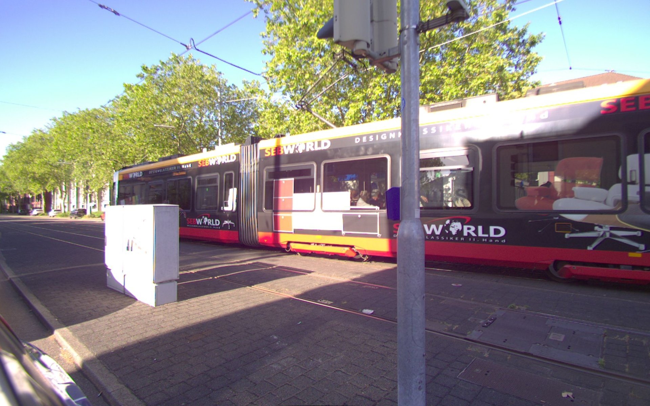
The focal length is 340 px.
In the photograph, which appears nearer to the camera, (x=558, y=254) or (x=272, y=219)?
(x=558, y=254)

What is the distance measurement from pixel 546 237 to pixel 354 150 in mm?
4238

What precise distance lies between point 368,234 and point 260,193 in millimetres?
3645

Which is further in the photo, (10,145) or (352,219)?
(10,145)

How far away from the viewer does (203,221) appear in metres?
11.6

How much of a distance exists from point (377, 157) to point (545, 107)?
3.21m

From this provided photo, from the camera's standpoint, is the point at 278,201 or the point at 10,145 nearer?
the point at 278,201

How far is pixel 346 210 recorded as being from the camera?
8050mm

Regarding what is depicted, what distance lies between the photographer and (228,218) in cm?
1067

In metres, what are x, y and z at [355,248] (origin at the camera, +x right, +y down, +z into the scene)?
(0.84, 1.06, 7.88)

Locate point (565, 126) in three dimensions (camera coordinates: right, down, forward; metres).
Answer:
(4.14, -1.24, 5.70)

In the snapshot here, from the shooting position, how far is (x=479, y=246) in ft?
21.0

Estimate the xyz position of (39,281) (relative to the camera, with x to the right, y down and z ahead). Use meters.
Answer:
(-5.47, 1.51, 6.59)

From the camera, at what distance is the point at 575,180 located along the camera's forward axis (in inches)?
225

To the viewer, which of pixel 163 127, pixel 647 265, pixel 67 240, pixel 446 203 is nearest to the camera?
pixel 647 265

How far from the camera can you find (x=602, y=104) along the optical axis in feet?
17.6

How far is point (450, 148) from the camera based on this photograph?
671 centimetres

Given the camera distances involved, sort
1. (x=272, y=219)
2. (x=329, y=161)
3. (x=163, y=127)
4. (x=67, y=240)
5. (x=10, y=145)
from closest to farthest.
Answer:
(x=329, y=161) → (x=272, y=219) → (x=67, y=240) → (x=163, y=127) → (x=10, y=145)

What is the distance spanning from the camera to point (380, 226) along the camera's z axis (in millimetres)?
7560

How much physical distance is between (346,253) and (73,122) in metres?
55.1

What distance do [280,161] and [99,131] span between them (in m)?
37.2

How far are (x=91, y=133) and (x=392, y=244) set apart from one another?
40.8 meters

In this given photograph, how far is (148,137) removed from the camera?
101 feet
